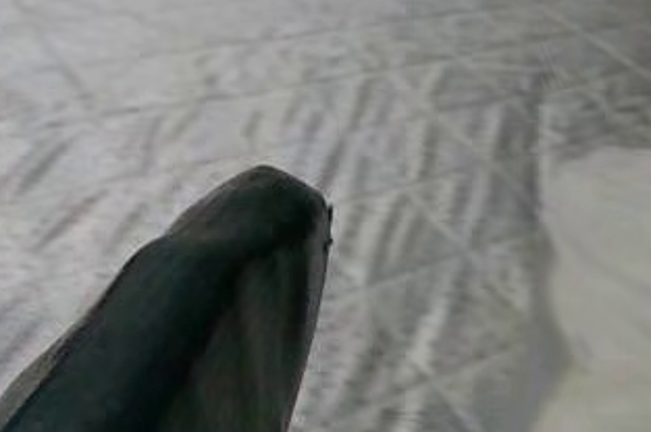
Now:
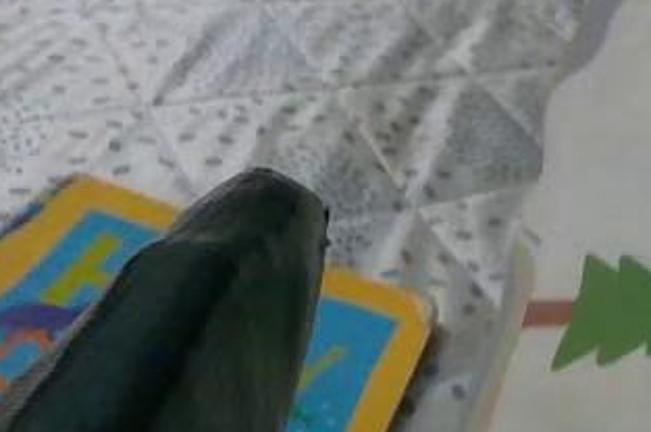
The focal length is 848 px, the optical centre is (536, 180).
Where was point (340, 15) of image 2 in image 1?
hidden
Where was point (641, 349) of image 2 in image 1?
out of view
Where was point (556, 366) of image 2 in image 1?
out of view
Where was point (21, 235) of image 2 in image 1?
out of view
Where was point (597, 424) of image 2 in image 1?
out of view
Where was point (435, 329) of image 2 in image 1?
out of view
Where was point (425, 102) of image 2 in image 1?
out of view
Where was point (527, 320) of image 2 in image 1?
out of view
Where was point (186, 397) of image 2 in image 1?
on the gripper
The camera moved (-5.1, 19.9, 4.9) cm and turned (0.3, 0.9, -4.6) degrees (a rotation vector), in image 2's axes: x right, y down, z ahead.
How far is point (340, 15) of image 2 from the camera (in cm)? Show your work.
In image 1: hidden, so can't triangulate
Depth ≈ 53.8 cm
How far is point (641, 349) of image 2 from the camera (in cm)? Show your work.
In image 1: out of view, so can't triangulate
Depth ≈ 21.8 cm
